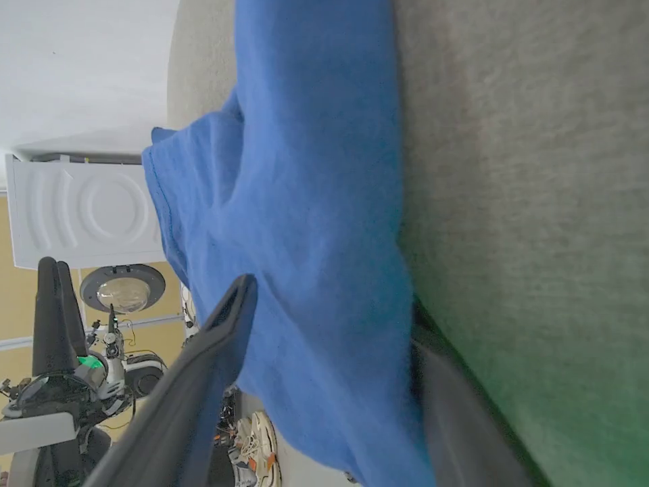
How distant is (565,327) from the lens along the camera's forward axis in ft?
0.221

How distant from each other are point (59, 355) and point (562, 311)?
29.9cm

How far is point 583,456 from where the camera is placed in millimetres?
68

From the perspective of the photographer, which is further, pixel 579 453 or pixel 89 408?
pixel 89 408

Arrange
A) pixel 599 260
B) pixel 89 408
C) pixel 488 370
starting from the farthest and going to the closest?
pixel 89 408 > pixel 488 370 > pixel 599 260

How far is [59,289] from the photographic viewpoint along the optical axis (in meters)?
0.262

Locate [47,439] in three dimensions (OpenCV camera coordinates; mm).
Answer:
(-178, 127, 206)

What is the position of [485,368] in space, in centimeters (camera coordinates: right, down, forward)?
(4.1, 3.2, 8.4)

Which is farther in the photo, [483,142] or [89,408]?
[89,408]

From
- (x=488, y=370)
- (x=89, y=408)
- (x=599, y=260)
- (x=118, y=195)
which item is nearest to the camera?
(x=599, y=260)

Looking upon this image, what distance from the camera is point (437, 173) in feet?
0.281

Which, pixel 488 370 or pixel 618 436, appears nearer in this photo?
pixel 618 436

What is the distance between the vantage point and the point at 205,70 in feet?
0.802

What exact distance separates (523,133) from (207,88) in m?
0.234

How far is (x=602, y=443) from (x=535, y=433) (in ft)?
0.044

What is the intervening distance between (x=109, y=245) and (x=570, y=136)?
1903mm

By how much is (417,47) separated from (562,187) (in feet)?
0.165

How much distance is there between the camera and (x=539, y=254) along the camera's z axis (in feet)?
0.227

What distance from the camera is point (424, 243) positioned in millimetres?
93

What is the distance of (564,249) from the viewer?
0.214 feet

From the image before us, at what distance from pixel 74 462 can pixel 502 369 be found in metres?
0.284

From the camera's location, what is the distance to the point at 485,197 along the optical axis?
77 millimetres

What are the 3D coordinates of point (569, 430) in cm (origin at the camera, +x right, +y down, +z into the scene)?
(5.2, 4.0, 7.0)
